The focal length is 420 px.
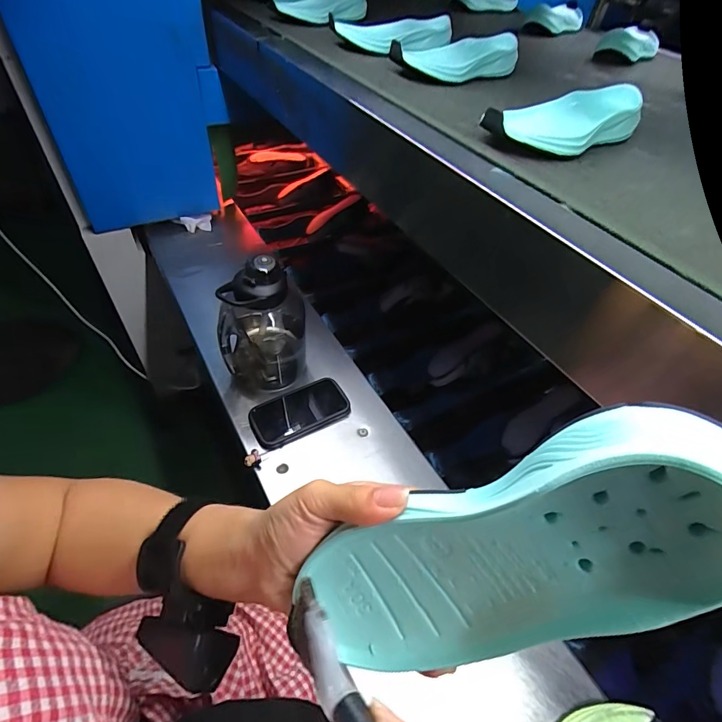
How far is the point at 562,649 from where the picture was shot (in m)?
0.505

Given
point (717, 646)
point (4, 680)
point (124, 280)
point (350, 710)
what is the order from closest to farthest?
point (350, 710) < point (4, 680) < point (717, 646) < point (124, 280)

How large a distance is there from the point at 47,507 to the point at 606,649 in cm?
72.9

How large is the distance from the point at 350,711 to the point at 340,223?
3.564 feet

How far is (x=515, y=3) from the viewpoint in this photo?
3.290ft

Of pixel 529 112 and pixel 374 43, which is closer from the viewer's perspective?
pixel 529 112

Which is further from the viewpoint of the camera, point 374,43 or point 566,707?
point 374,43

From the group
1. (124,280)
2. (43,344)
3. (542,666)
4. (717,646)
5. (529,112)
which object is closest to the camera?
(529,112)

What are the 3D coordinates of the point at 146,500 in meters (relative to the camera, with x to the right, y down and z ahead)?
(-0.152, 0.099, 0.295)

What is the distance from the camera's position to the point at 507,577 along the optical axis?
0.188 m

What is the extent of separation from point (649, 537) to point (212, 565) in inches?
8.70

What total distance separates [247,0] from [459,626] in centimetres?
113.3

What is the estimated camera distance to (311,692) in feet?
1.445

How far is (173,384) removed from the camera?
4.535 ft

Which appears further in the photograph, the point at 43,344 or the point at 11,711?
the point at 43,344

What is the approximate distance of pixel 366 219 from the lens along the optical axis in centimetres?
112.1

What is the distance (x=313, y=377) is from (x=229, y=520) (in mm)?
482

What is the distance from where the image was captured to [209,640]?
0.250 metres

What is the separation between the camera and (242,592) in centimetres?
24.0

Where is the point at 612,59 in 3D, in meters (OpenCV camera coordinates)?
(0.443, -0.530, 0.734)

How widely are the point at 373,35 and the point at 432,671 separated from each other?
768mm

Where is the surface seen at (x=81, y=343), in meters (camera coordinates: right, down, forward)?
(-1.184, -0.074, 1.766)

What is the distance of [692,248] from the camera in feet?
1.035
